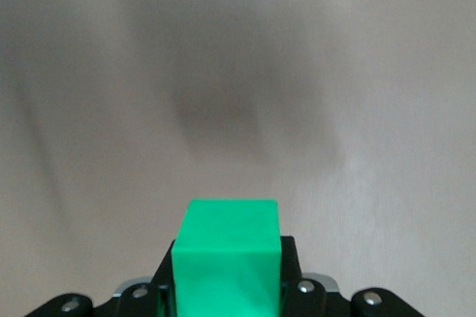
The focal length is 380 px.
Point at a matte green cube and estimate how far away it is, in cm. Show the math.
Location: (226, 254)
Opposite edges: (173, 267), (279, 267)
Size in pixels = 279 - 173 = 106 px
Physical size ≈ 3.4 cm
Distance = focal length * physical size / size in pixels = 380 * 3.4 / 106 = 12.2 cm
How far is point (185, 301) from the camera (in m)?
0.121
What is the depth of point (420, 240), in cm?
25.2
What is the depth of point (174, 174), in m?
0.267
